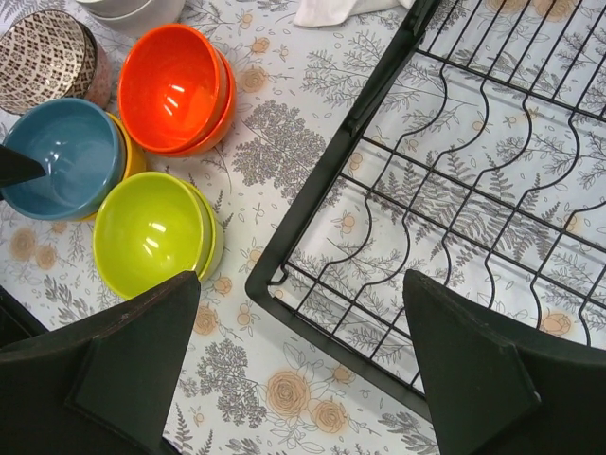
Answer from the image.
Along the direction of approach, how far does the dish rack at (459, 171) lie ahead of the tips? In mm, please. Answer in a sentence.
Counting only the direction the gripper points, the dish rack at (459, 171) is ahead of the jaw tips by 165 millimeters.

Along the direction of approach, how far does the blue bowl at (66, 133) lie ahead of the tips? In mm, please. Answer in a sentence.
Counting only the direction the gripper points, the blue bowl at (66, 133) is ahead of the jaw tips by 228 millimeters.

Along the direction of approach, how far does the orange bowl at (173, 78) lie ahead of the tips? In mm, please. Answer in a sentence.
Counting only the direction the gripper points, the orange bowl at (173, 78) is ahead of the jaw tips by 261 millimeters.

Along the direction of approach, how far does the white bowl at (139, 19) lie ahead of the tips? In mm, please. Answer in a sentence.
Counting only the direction the gripper points, the white bowl at (139, 19) is ahead of the jaw tips by 314 millimeters.

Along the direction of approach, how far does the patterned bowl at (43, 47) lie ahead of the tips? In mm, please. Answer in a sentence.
Counting only the direction the gripper points, the patterned bowl at (43, 47) is ahead of the jaw tips by 329 millimeters.

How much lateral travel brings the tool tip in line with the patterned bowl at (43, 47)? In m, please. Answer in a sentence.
In the left-right direction, the patterned bowl at (43, 47) is displaced from the claw by 0.285 meters left.

